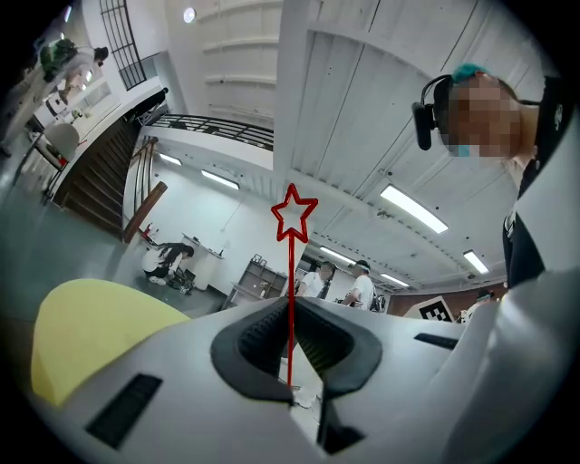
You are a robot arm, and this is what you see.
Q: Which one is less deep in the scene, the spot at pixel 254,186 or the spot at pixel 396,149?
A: The closer one is the spot at pixel 396,149.
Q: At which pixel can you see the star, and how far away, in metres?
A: 294,214, 3.42 meters
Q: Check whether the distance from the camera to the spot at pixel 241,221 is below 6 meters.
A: yes
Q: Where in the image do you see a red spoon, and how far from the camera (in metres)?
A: No red spoon in view, so I can't say.
